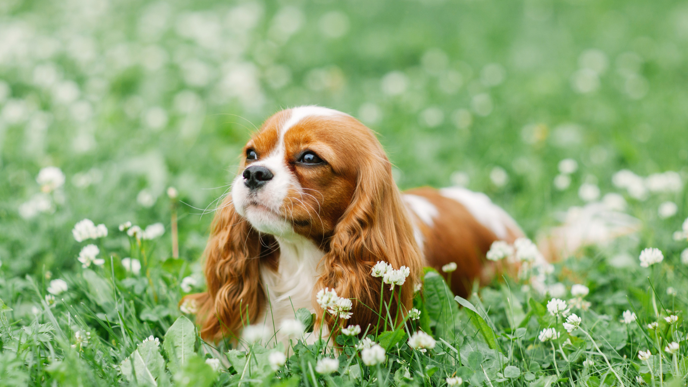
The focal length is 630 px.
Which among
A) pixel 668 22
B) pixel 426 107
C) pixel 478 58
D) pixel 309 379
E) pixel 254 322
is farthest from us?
pixel 668 22

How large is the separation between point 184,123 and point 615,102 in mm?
3452

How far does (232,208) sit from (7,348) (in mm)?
909

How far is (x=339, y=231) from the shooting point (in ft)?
7.30

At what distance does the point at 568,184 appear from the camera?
13.1 ft

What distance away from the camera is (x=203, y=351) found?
7.31 ft

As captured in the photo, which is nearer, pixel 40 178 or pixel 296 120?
pixel 296 120

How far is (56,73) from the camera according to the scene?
4.98 metres

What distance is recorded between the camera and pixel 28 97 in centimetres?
471

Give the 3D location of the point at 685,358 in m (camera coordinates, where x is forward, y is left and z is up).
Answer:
(2.08, -1.10, -0.53)

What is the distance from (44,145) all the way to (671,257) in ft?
11.7

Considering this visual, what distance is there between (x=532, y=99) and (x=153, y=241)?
3.46 m

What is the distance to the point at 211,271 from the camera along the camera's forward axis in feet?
8.13

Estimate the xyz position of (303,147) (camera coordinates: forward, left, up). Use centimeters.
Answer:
(220, 14, 16)

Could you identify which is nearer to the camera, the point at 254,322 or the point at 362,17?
the point at 254,322

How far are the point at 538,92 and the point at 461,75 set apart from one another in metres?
0.66

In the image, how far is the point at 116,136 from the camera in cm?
415

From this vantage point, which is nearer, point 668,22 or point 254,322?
point 254,322

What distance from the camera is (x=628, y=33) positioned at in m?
6.92

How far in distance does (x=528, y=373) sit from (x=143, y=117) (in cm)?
338

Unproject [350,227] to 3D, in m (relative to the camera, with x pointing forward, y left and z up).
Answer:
(2.21, -0.02, -0.12)

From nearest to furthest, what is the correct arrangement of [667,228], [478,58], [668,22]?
[667,228], [478,58], [668,22]

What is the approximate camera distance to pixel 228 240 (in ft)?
8.02
